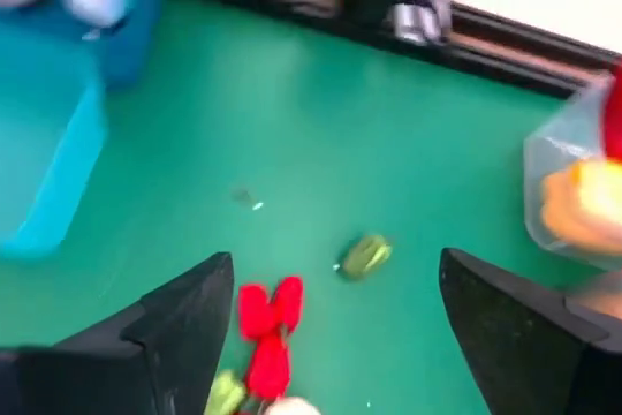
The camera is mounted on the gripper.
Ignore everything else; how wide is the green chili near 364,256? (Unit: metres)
Roughly 0.023 m.

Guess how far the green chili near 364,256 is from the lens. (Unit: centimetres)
Roughly 28.0 cm.

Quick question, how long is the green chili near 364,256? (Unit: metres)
Roughly 0.039 m.

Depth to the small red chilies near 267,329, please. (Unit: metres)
Roughly 0.255 m.

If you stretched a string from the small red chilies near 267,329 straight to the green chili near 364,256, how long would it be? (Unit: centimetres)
Roughly 8.9 cm.

